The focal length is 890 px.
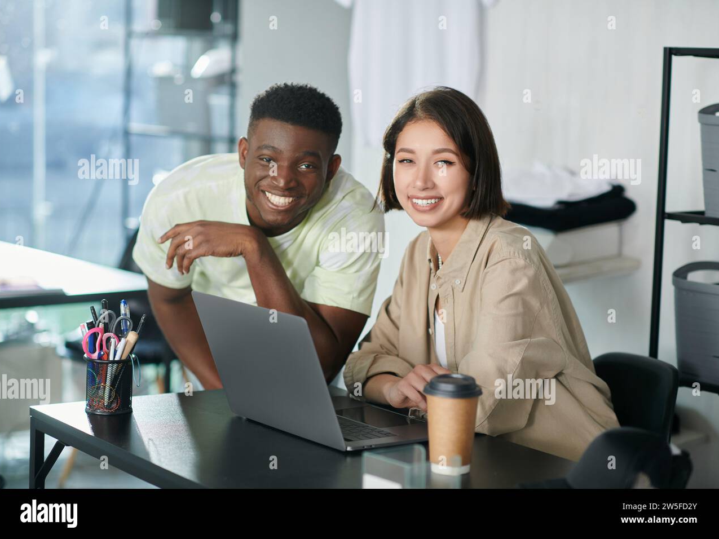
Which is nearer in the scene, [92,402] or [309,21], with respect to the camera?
[92,402]

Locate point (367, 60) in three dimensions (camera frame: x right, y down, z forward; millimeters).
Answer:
(33, -803, 3424)

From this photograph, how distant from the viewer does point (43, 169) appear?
4268 millimetres

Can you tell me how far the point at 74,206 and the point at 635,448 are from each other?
12.3ft

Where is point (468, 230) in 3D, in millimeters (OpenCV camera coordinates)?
(211, -76, 1717)

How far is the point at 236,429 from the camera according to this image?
1.51 m

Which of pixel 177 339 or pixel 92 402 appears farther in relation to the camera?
pixel 177 339

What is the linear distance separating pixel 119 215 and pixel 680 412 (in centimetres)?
281

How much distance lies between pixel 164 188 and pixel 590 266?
4.29 feet

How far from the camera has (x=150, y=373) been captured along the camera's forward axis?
12.9ft

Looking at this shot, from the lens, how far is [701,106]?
104 inches

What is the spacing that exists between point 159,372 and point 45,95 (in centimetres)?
162

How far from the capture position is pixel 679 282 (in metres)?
2.29

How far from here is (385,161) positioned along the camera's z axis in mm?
1874

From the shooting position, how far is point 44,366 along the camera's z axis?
122 inches

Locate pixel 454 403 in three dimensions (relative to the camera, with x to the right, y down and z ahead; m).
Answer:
(0.13, 0.19, 1.25)

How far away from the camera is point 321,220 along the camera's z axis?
2.08 metres

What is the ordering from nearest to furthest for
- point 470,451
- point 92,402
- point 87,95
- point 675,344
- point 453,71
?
point 470,451
point 92,402
point 675,344
point 453,71
point 87,95

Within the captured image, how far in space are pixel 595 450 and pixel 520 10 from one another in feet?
7.52

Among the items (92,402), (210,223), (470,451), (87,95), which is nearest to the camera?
(470,451)

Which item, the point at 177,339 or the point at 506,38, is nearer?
the point at 177,339

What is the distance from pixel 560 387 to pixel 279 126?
2.71 feet

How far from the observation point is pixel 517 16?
122 inches
